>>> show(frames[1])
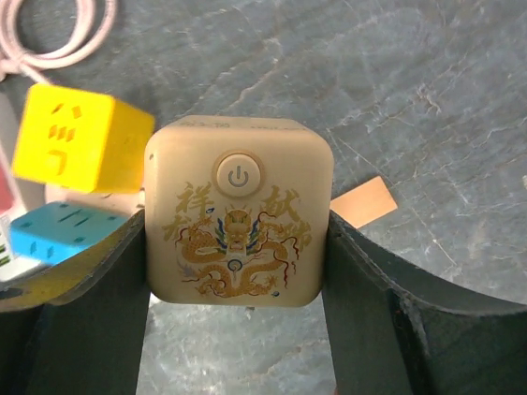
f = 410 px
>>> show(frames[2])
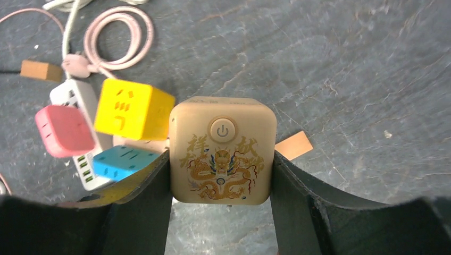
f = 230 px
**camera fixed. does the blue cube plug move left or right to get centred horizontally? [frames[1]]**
Right

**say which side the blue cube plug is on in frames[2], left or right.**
Left

